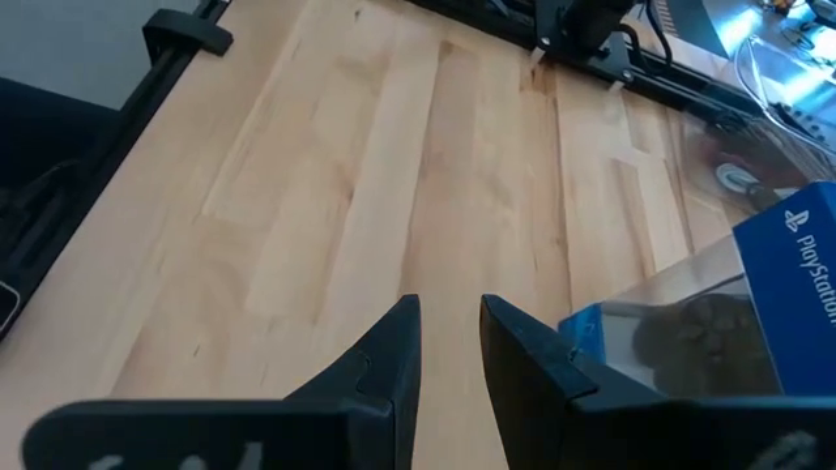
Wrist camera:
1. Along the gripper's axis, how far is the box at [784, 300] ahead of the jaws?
49 mm.
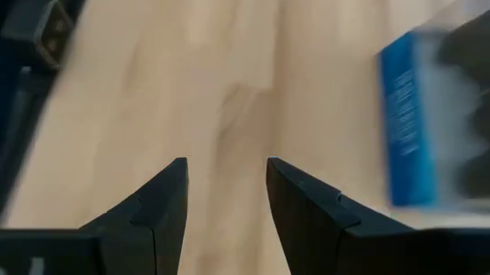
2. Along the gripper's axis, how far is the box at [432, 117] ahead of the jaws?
131 mm.
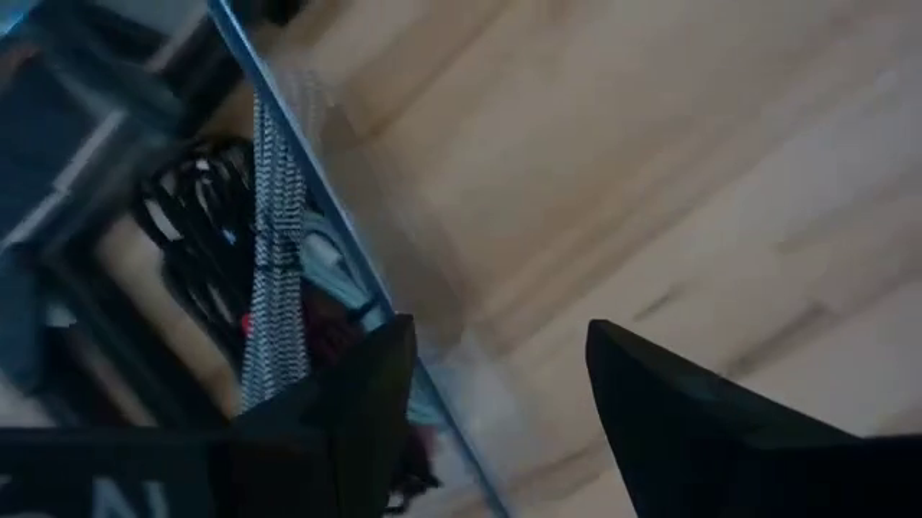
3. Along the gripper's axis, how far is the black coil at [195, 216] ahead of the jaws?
105 mm.
